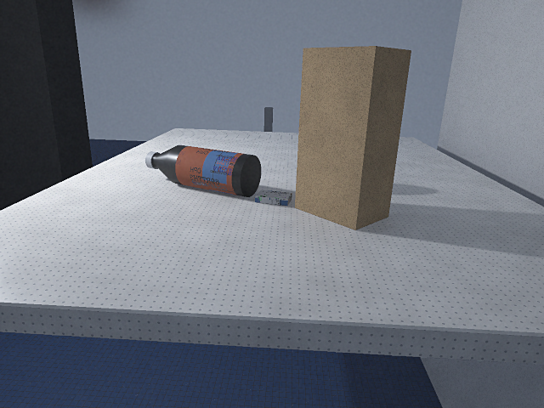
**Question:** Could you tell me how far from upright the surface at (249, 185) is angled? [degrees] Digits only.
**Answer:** 0

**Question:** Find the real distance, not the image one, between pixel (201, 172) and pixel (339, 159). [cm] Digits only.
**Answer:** 22.5

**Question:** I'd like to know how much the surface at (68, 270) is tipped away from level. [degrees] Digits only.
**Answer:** 0

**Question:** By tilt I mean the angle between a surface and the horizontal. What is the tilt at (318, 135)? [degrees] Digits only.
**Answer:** 90

